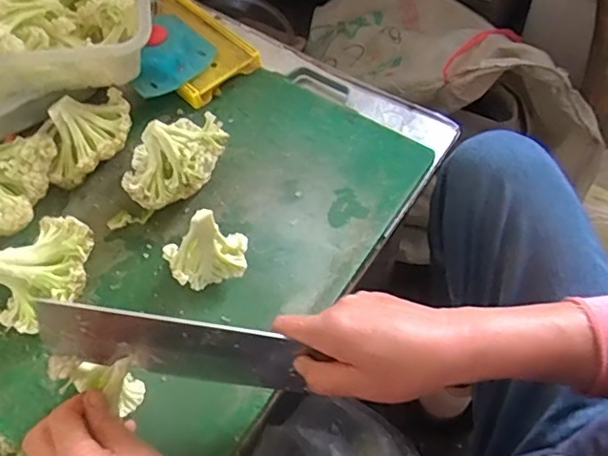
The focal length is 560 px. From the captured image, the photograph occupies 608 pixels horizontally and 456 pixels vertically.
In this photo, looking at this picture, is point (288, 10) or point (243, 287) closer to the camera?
point (243, 287)

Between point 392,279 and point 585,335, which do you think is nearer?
point 585,335

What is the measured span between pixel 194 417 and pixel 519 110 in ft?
1.868

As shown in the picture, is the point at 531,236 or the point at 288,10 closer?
the point at 531,236

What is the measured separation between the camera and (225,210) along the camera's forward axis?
1.881 ft

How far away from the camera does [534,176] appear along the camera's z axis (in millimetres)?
528

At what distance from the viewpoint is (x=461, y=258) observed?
0.548m

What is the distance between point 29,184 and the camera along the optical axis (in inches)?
21.95

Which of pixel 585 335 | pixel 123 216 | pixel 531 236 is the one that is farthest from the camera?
pixel 123 216

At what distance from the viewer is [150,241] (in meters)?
0.561

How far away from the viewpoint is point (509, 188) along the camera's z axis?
52.1 cm

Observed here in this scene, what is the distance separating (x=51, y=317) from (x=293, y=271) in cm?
22.3

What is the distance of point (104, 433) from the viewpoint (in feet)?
1.345

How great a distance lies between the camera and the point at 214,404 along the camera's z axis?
0.484 meters

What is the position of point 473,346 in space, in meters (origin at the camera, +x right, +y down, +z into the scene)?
(0.111, 0.078, 0.368)

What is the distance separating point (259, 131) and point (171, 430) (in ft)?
1.052

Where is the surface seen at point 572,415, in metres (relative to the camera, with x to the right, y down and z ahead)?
(0.228, 0.159, 0.479)

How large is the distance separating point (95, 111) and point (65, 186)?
0.085m

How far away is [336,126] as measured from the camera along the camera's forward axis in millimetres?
621

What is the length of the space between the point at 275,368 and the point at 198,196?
0.218m

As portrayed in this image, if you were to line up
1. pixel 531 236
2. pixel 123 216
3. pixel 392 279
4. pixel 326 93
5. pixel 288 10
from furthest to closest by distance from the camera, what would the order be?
pixel 288 10, pixel 392 279, pixel 326 93, pixel 123 216, pixel 531 236

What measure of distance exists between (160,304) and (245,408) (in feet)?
0.413

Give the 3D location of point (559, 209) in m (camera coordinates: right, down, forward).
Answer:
(0.235, -0.017, 0.518)
